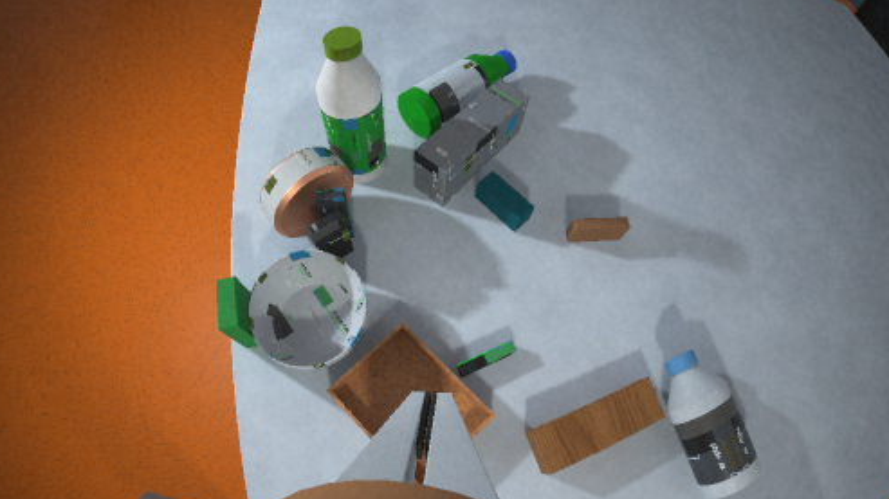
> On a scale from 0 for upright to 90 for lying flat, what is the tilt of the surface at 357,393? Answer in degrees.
~90 degrees
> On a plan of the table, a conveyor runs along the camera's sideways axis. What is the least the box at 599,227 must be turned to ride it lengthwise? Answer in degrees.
~5 degrees
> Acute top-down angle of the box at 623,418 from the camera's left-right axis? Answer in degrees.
~19 degrees
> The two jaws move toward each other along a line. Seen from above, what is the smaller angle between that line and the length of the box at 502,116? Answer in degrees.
~53 degrees
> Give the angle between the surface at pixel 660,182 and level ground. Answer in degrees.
~0 degrees
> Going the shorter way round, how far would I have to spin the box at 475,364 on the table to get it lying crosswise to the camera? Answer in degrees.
~24 degrees
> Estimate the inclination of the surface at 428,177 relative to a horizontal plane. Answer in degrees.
~90 degrees
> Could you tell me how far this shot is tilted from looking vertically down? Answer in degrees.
~25 degrees
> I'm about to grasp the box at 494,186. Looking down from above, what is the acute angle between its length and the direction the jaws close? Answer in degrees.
~44 degrees
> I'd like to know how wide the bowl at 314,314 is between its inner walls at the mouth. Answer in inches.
~4 inches
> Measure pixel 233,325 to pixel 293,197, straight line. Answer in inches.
~4 inches
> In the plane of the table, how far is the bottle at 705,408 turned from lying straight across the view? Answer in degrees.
~69 degrees
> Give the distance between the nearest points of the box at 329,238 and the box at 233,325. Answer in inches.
~3 inches
